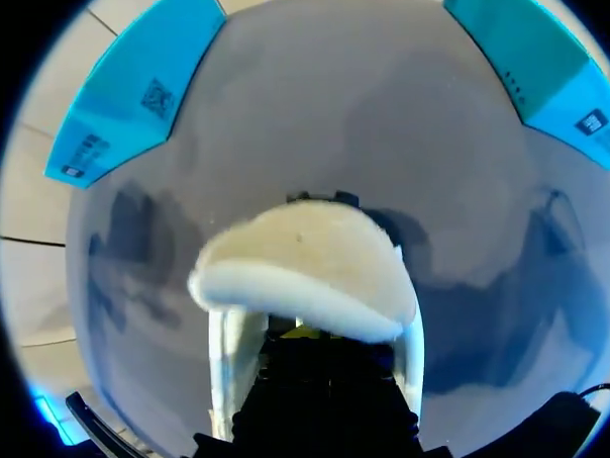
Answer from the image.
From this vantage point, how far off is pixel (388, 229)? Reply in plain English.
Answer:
Roughly 14.1 cm from the viewpoint.
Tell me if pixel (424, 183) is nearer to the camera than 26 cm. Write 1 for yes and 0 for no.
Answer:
1
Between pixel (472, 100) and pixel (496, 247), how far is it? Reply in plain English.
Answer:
About 14.6 cm apart.
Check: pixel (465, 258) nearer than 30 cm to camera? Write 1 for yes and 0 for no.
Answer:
1
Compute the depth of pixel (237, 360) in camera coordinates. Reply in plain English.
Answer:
Maybe 7.5 cm.
